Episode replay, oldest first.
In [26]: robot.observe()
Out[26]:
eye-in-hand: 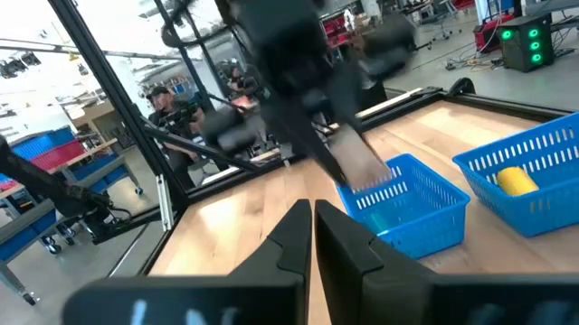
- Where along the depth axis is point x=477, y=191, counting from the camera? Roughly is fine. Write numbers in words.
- thirty-six centimetres
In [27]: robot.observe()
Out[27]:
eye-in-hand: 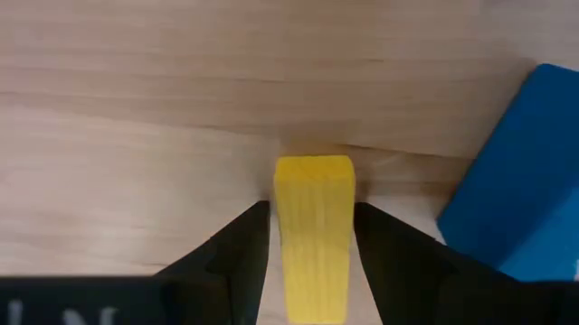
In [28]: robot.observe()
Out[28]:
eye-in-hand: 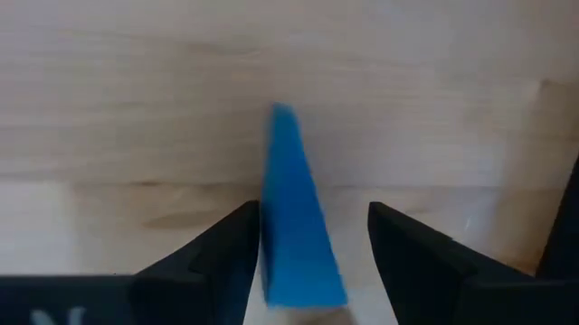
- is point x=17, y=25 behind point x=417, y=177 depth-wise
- no
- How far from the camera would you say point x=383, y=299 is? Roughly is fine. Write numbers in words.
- thirteen centimetres
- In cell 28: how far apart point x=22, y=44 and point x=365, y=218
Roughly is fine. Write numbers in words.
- thirteen centimetres
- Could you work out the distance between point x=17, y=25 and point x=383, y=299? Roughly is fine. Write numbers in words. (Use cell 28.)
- sixteen centimetres
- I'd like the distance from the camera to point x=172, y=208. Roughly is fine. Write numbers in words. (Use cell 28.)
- ten centimetres
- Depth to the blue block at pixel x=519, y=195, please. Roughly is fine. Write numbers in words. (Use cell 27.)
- eight centimetres
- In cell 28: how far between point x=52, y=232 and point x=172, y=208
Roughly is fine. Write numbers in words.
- four centimetres
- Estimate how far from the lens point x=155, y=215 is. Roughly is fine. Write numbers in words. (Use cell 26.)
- eighty centimetres
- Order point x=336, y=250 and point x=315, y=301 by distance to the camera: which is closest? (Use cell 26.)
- point x=336, y=250
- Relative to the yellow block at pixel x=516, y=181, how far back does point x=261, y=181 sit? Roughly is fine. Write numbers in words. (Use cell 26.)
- forty-three centimetres
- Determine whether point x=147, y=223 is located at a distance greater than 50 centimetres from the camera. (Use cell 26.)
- yes
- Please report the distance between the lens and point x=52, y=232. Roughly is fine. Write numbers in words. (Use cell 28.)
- ten centimetres
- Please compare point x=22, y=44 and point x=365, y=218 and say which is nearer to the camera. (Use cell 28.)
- point x=22, y=44
